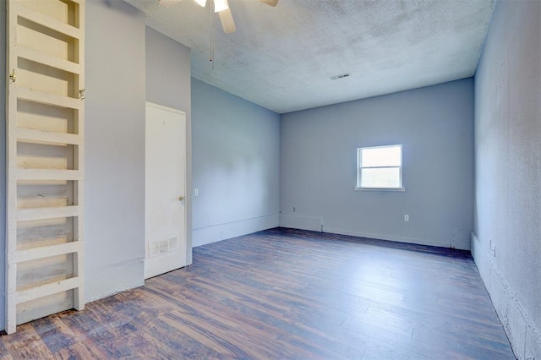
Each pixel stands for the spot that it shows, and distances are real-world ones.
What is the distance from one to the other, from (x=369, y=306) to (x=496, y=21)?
308 centimetres

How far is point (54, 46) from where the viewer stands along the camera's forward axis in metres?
2.38

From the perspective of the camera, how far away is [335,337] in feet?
6.67

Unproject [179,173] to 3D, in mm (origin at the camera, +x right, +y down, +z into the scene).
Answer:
(-1238, -86, 3619)

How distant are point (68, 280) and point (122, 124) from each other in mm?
1578

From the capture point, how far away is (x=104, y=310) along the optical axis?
2.44 metres

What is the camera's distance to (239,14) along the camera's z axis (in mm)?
2879

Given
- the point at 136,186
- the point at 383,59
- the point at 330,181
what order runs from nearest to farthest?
the point at 136,186 → the point at 383,59 → the point at 330,181

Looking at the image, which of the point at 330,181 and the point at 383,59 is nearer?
the point at 383,59

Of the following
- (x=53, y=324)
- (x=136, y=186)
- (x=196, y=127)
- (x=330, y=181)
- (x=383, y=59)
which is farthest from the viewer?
(x=330, y=181)

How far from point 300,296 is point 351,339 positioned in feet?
2.68

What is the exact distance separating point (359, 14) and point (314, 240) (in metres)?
3.92

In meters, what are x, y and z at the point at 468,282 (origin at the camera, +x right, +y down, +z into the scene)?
(2.34, 1.21, 3.13)

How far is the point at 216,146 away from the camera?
17.0 feet

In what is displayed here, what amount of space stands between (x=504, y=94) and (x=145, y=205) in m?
3.81

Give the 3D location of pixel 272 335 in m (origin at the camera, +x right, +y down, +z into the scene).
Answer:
(0.02, 1.21, 2.05)

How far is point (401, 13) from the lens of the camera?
2832mm

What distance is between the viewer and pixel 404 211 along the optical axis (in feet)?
17.1

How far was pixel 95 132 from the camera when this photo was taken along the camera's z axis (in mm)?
2629

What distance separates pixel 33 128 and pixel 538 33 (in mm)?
3645

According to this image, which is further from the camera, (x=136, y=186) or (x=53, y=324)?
(x=136, y=186)

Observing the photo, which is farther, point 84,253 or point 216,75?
point 216,75

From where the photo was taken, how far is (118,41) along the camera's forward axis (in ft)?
9.19
